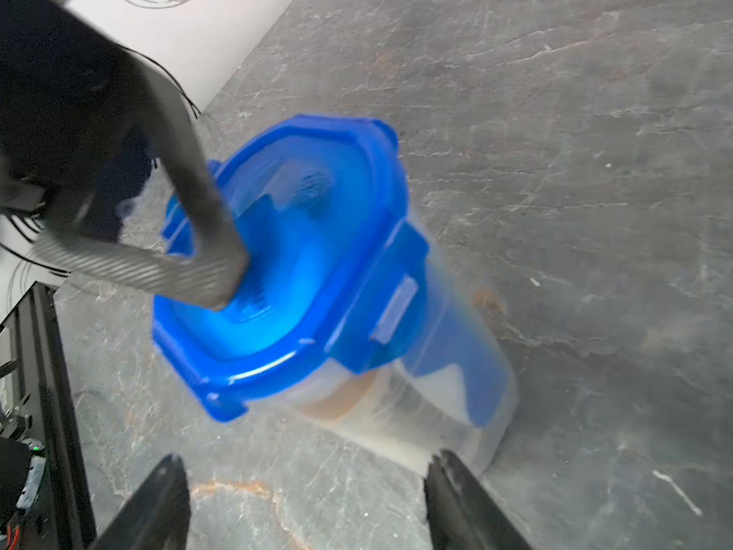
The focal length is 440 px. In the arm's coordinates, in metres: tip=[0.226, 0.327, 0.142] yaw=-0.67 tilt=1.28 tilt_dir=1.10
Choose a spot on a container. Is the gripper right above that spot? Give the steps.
Container: pixel (349, 336)
Where the gripper would land: (311, 473)
Gap right in the image: about 0.016 m
Gap up in the image: about 0.023 m
Image right, in the arm's axes = (cos(yaw), sin(yaw)) = (cos(-0.67), sin(-0.67)) = (0.784, -0.621)
Image up, in the arm's axes = (-sin(yaw), cos(yaw)) = (0.621, 0.784)
Move = gap right * image right + gap up * image up = 0.016 * (0.784, -0.621) + 0.023 * (0.621, 0.784) = (0.027, 0.008) m
Goal = tip + move = (0.226, 0.327) + (0.027, 0.008) = (0.253, 0.335) m
Length of the move = sqrt(0.027^2 + 0.008^2) = 0.028 m
Lined up (within 0.02 m)? 0.028 >= 0.02, so no
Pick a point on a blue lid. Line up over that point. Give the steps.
Blue lid: pixel (314, 184)
Where the gripper would land: (311, 473)
Gap right in the image: about 0.014 m
Gap up in the image: about 0.063 m
Image right, in the arm's axes = (cos(yaw), sin(yaw)) = (cos(-0.67), sin(-0.67)) = (0.784, -0.621)
Image up, in the arm's axes = (-sin(yaw), cos(yaw)) = (0.621, 0.784)
Move = gap right * image right + gap up * image up = 0.014 * (0.784, -0.621) + 0.063 * (0.621, 0.784) = (0.050, 0.041) m
Goal = tip + move = (0.226, 0.327) + (0.050, 0.041) = (0.276, 0.368) m
Length of the move = sqrt(0.050^2 + 0.041^2) = 0.065 m
Already lined up (within 0.02 m)? 0.065 >= 0.02, so no
